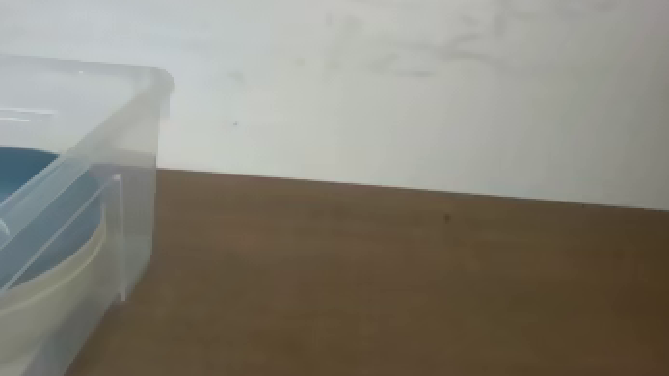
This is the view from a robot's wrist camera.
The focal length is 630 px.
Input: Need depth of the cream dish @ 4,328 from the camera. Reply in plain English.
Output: The cream dish @ 4,328 has a depth from the camera of 274 mm.
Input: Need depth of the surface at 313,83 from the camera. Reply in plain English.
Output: The surface at 313,83 has a depth from the camera of 592 mm.
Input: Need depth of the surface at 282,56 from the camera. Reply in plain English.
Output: The surface at 282,56 has a depth from the camera of 582 mm.
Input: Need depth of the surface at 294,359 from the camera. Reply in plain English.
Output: The surface at 294,359 has a depth from the camera of 375 mm.
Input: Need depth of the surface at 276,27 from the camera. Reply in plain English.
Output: The surface at 276,27 has a depth from the camera of 572 mm.
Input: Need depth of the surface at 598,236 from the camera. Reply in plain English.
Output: The surface at 598,236 has a depth from the camera of 578 mm.
